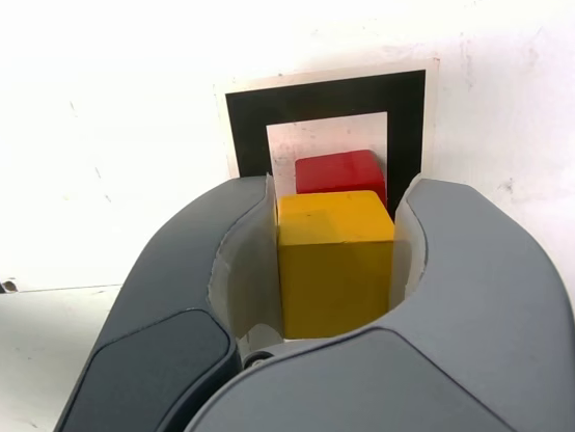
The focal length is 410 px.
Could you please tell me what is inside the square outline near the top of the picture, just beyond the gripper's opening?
It is a red block, partly hidden from view.
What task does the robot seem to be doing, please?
It seems to be picking up or placing coloured blocks at a black square outline.
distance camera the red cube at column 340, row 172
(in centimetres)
19.1 cm
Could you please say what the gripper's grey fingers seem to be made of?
Plastic, by the look of it.
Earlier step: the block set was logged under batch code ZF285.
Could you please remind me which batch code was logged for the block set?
Batch code ZF285.
